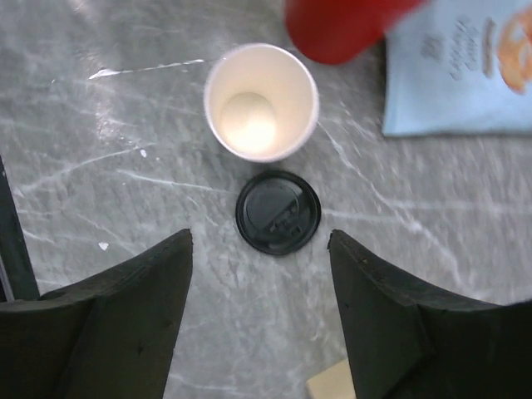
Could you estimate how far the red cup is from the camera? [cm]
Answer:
The camera depth at the red cup is 30.0 cm.
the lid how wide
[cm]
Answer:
The lid is roughly 9.3 cm across.
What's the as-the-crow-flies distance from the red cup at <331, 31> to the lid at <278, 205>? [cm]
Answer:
The direct distance between the red cup at <331, 31> and the lid at <278, 205> works out to 18.2 cm.
